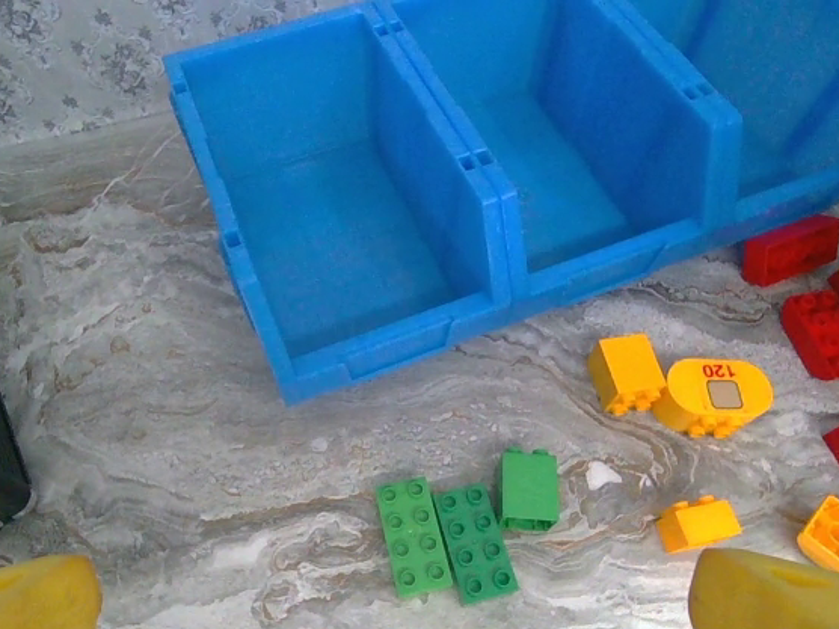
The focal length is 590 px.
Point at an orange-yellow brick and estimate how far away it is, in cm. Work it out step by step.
Position in the image: (702, 524)
Edge pixels: (660, 533), (733, 512)
Apparent span = sqrt((733 - 660)^2 + (533 - 512)^2) = 76 px
Real span: about 4.0 cm
Distance = focal length * real span / apparent span = 590 * 4.0 / 76 = 31.1 cm
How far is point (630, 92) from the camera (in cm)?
40.6
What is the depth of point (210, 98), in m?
0.423
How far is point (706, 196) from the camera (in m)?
0.376
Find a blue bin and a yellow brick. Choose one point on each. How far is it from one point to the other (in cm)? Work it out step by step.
Blue bin: at (364, 237), depth: about 45.8 cm
Yellow brick: at (622, 362), depth: about 37.3 cm
Gap across the image: about 19.2 cm
Depth gap = 45.8 - 37.3 = 8.5 cm
Distance = sqrt(gap across the image^2 + depth gap^2) = sqrt(19.2^2 + 8.5^2) = 21.0 cm
